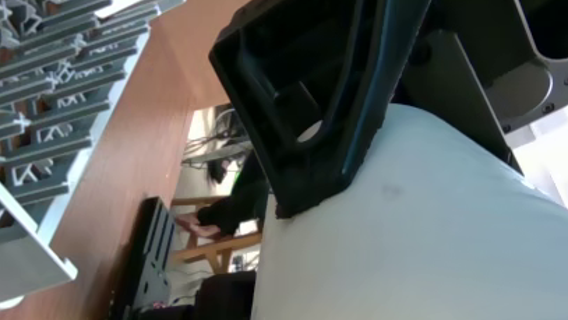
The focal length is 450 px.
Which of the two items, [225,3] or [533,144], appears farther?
[225,3]

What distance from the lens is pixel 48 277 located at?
270mm

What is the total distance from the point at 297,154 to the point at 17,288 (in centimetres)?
25.9

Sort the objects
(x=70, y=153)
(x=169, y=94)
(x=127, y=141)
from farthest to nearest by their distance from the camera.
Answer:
(x=169, y=94) → (x=127, y=141) → (x=70, y=153)

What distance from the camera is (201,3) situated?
80.6 cm

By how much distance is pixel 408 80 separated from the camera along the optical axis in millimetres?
148

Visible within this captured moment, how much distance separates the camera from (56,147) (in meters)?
0.361

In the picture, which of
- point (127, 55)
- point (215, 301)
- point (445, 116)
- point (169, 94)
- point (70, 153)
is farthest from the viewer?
point (169, 94)

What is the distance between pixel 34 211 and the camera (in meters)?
0.326

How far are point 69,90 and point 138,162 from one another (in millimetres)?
190

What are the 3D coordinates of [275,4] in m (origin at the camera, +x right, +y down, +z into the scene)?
(-0.003, -0.043, 0.129)

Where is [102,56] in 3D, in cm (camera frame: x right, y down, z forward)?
(-19.6, -11.1, 48.1)

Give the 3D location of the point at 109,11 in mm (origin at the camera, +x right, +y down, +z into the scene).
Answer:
(-199, -168, 510)

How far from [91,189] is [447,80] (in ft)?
1.420

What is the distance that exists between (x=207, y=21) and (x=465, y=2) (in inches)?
28.86

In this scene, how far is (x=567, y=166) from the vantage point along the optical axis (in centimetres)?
27.5

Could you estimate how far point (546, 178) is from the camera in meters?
0.280

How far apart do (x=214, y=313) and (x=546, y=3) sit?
0.357 metres

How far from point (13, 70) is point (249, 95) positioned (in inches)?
12.92

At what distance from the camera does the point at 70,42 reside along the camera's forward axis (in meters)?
0.414

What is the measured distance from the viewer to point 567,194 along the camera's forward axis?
0.289m

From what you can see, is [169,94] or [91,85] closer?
[91,85]

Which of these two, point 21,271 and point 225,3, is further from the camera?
point 225,3
